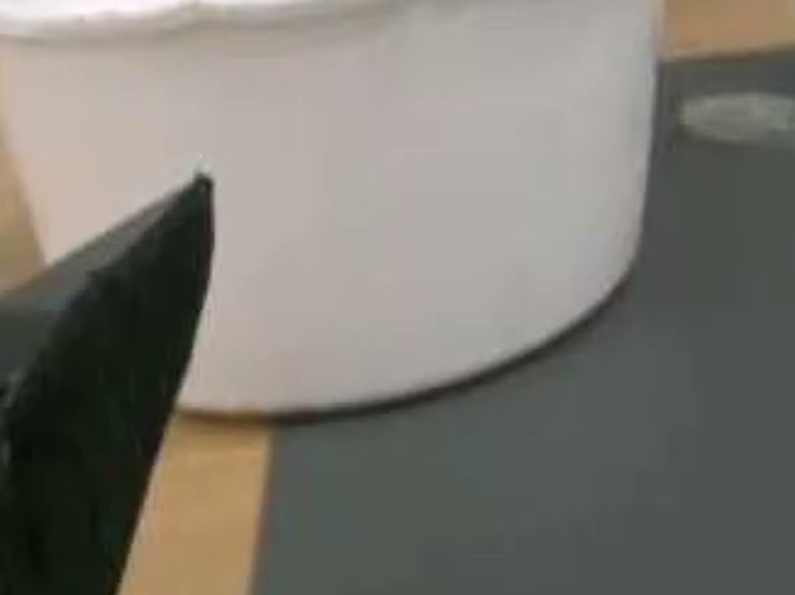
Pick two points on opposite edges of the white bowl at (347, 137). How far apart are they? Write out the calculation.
Actual size ~ 17.9 cm
Edge pixels: (16, 170), (652, 108)
Size in pixels = sqrt((652 - 16)**2 + (170 - 108)**2) = 639 px
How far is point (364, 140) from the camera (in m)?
0.294
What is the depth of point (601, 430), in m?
0.313
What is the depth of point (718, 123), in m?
0.493
